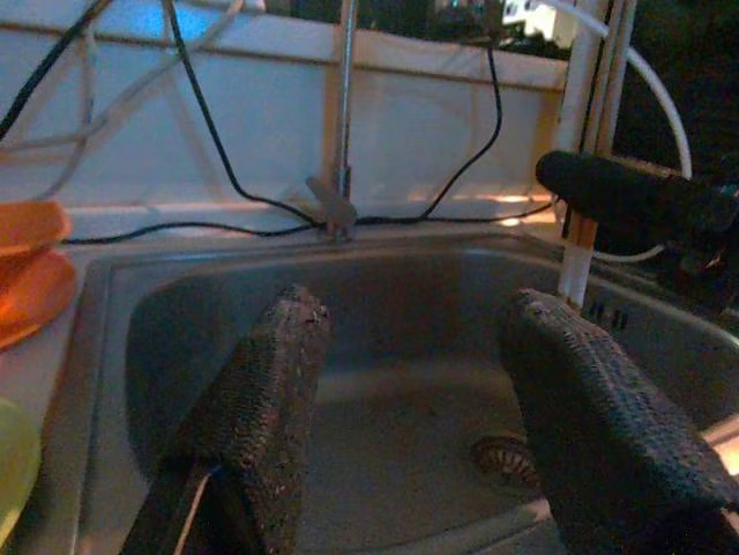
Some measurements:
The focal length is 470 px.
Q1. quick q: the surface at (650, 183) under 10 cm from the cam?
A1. no

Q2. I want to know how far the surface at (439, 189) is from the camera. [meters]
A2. 0.659 m.

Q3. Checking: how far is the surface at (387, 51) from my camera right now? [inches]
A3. The camera is 21.1 in from the surface at (387, 51).

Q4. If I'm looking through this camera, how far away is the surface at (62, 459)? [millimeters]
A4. I'd estimate 208 mm.

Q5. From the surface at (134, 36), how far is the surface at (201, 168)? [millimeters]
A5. Roughly 133 mm in a straight line.

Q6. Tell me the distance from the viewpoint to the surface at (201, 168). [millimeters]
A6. Roughly 506 mm from the viewpoint.

